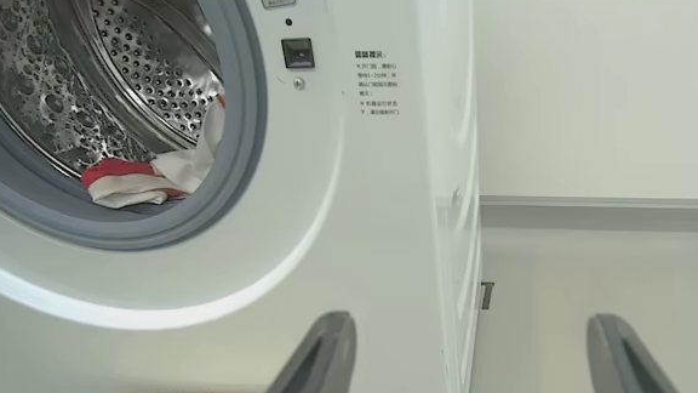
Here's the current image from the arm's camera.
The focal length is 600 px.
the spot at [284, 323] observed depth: 0.53 m
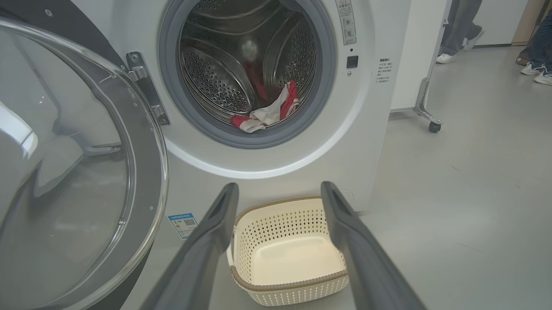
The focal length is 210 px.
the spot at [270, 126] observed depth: 0.51 m
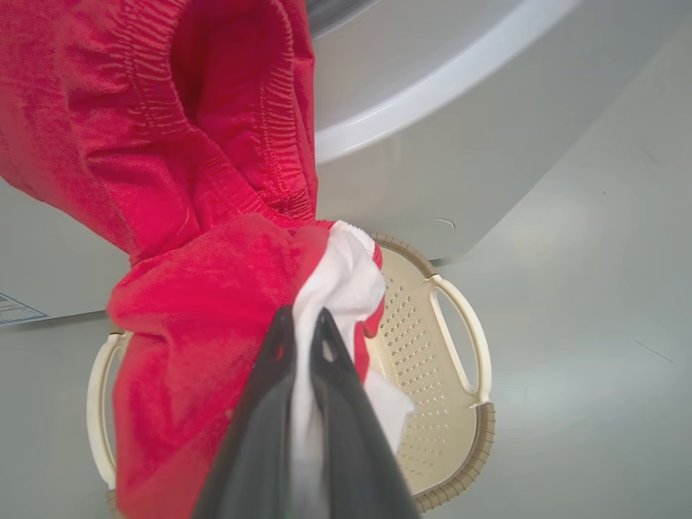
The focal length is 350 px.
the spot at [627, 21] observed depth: 0.20 m
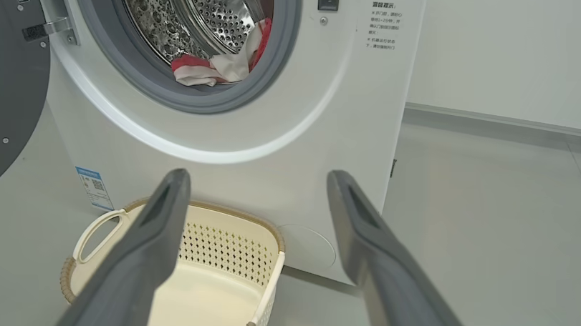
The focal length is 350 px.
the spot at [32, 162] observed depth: 0.84 m
